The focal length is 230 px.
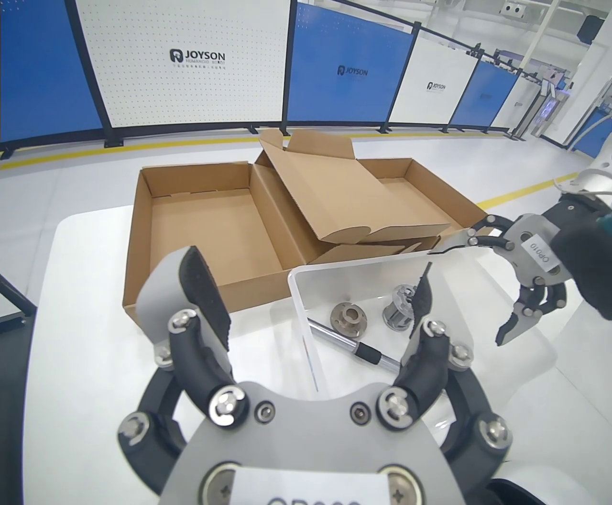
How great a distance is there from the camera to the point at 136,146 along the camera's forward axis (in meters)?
1.737

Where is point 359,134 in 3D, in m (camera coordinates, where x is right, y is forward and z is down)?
(0.666, 2.605, -1.389)

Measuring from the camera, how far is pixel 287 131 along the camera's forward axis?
2.147 m

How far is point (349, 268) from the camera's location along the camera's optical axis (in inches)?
12.65

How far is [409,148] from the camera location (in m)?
2.618

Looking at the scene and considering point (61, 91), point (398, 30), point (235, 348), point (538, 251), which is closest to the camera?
point (538, 251)

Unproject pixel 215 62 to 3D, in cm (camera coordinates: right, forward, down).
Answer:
(-60.4, 152.0, -133.7)

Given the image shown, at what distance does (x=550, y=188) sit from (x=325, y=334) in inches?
154.77

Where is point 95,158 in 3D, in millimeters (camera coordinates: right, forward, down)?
(-1518, 1586, -705)

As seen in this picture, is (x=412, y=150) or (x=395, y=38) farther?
(x=412, y=150)

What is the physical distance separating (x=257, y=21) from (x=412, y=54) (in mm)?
1614

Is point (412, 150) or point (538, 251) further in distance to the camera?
point (412, 150)

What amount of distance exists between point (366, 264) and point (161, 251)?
35.0 cm

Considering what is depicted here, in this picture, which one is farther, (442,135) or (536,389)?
(442,135)

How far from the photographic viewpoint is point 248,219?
0.489 metres

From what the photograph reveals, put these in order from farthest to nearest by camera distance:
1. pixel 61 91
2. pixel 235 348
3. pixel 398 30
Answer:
pixel 398 30 → pixel 61 91 → pixel 235 348

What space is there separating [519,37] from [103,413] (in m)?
4.966

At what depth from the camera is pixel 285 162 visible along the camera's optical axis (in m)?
0.453

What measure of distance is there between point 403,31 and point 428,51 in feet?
1.583

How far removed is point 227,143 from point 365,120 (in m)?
1.483

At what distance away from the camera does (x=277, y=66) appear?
169.0 cm

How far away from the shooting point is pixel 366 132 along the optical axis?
8.739ft

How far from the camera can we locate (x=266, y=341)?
32.4 cm
